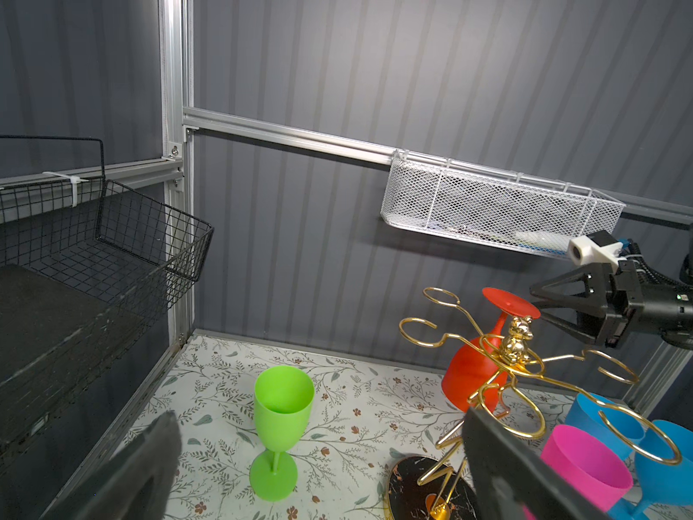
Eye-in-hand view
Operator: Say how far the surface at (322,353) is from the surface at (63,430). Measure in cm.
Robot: roughly 48.8 cm
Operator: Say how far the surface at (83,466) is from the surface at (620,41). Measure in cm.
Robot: roughly 111.5 cm
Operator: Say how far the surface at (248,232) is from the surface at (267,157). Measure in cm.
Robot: roughly 16.2 cm
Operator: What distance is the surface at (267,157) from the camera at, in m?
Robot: roughly 0.595 m
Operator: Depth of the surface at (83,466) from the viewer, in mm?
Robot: roughly 422 mm
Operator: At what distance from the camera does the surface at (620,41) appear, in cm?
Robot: roughly 55.2 cm
